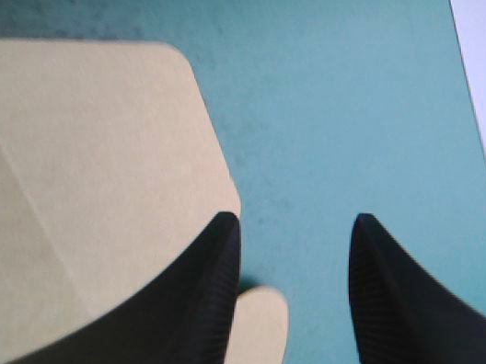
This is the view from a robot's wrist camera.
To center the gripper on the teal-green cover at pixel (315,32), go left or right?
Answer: right
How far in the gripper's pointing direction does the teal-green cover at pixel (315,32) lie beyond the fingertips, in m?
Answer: roughly 0.211 meters
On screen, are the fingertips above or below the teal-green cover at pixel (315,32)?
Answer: below
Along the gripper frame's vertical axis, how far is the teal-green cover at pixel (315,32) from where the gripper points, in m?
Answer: 0.023 meters up
